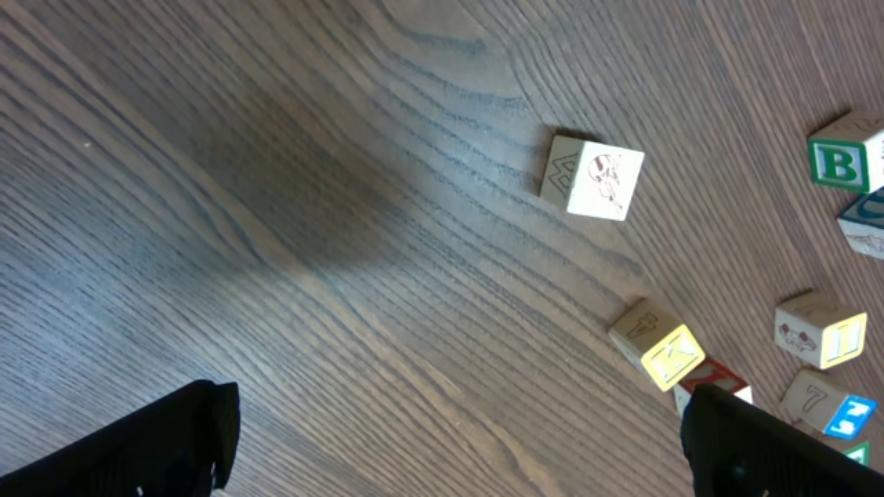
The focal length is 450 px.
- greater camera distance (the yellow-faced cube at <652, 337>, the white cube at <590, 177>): the yellow-faced cube
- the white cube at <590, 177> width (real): 38 millimeters
